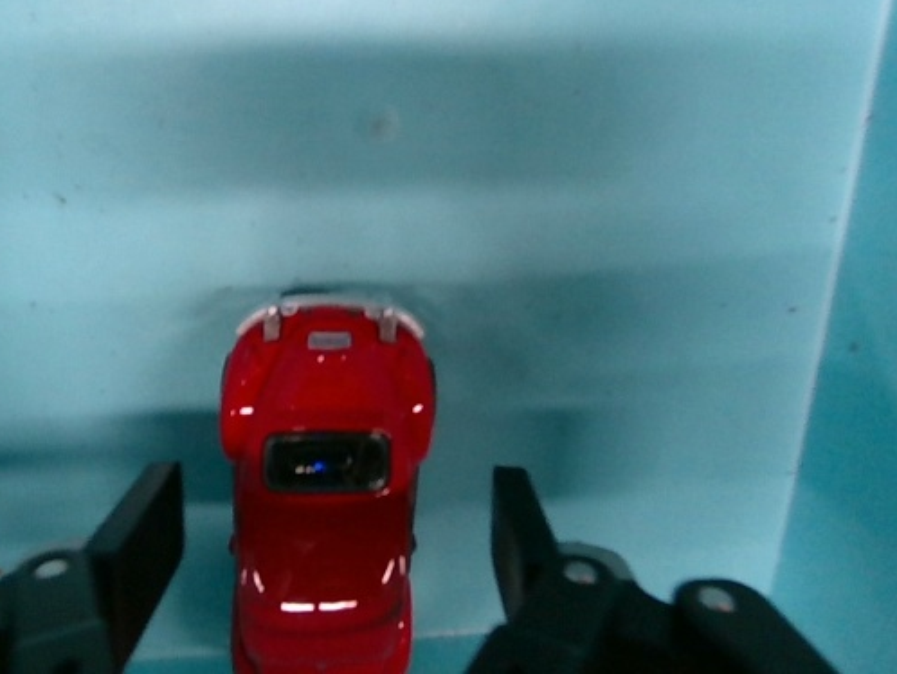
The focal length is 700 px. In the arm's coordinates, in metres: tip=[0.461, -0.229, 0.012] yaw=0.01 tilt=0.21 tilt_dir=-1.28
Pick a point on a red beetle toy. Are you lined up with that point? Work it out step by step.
Red beetle toy: pixel (326, 431)
Spot straight below the gripper: (342, 498)
Gap right in the image ≈ -0.002 m
Gap up in the image ≈ 0.033 m
Image right, in the arm's axes = (cos(yaw), sin(yaw)) = (cos(0.01), sin(0.01)) = (1.000, 0.010)
Image up, in the arm's axes = (-sin(yaw), cos(yaw)) = (-0.010, 1.000)
Move = gap right × image right + gap up × image up = -0.002 × (1.000, 0.010) + 0.033 × (-0.010, 1.000) = (-0.002, 0.033) m
Goal = tip + move = (0.461, -0.229) + (-0.002, 0.033) = (0.459, -0.196) m
Length of the move = √((-0.002)² + 0.033²) = 0.033 m
Lined up (within 0.02 m)? 0.033 ≥ 0.02, so no
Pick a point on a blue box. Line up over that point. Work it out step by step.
Blue box: pixel (562, 81)
Spot straight below the gripper: (342, 498)
Gap right in the image ≈ 0.050 m
Gap up in the image ≈ 0.094 m
Image right, in the arm's axes = (cos(yaw), sin(yaw)) = (cos(0.01), sin(0.01)) = (1.000, 0.010)
Image up, in the arm's axes = (-sin(yaw), cos(yaw)) = (-0.010, 1.000)
Move = gap right × image right + gap up × image up = 0.050 × (1.000, 0.010) + 0.094 × (-0.010, 1.000) = (0.049, 0.095) m
Goal = tip + move = (0.461, -0.229) + (0.049, 0.095) = (0.510, -0.134) m
Length of the move = √(0.049² + 0.095²) = 0.107 m
Already lined up (within 0.02 m)? 0.107 ≥ 0.02, so no
